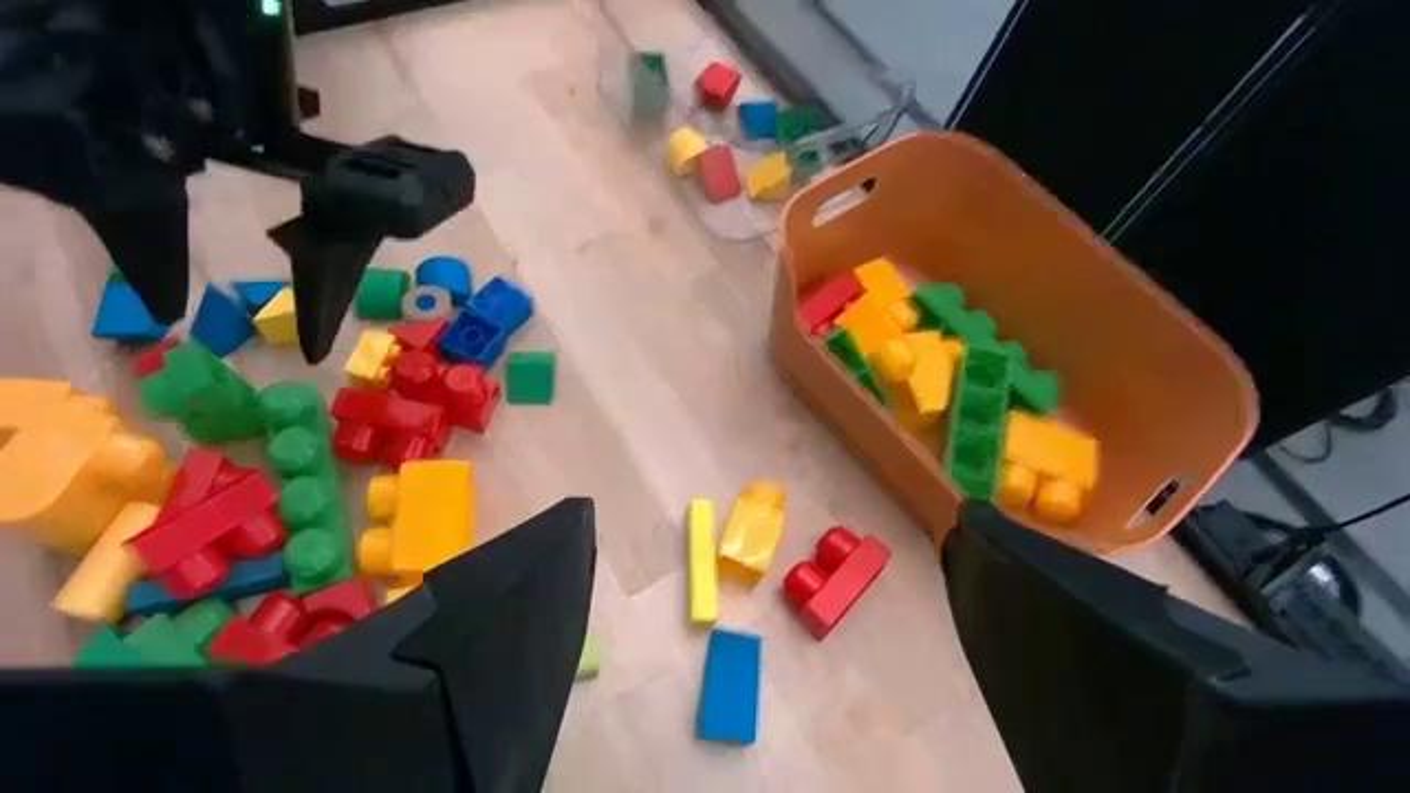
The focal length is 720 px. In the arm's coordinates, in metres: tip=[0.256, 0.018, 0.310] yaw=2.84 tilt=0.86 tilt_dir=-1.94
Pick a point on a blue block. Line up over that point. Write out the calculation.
Blue block: at (728, 717)
Going straight down, the gripper lands at: (680, 712)
Gap right in the picture ≈ 0.024 m
Gap up in the picture ≈ -0.004 m
Picture right, in the arm's axes = (cos(yaw), sin(yaw)) = (cos(2.84), sin(2.84)) = (-0.955, 0.297)
Picture up, in the arm's axes = (-sin(yaw), cos(yaw)) = (-0.297, -0.955)
Move = gap right · picture right + gap up · picture up = 0.024 · (-0.955, 0.297) + (-0.004) · (-0.297, -0.955) = (-0.022, 0.011) m
Target = tip + move = (0.256, 0.018) + (-0.022, 0.011) = (0.234, 0.029) m
Distance to move = √((-0.022)² + 0.011²) = 0.025 m
Lined up to begin with (within 0.02 m)? 0.025 ≥ 0.02, so no
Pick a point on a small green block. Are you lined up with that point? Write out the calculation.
Small green block: at (532, 371)
Going straight down, the gripper lands at: (680, 712)
Gap right in the picture ≈ -0.105 m
Gap up in the picture ≈ 0.206 m
Picture right, in the arm's axes = (cos(yaw), sin(yaw)) = (cos(2.84), sin(2.84)) = (-0.955, 0.297)
Picture up, in the arm's axes = (-sin(yaw), cos(yaw)) = (-0.297, -0.955)
Move = gap right · picture right + gap up · picture up = -0.105 · (-0.955, 0.297) + 0.206 · (-0.297, -0.955) = (0.039, -0.228) m
Target = tip + move = (0.256, 0.018) + (0.039, -0.228) = (0.295, -0.210) m
Distance to move = √(0.039² + (-0.228)²) = 0.231 m
Lined up (within 0.02 m)? 0.231 ≥ 0.02, so no
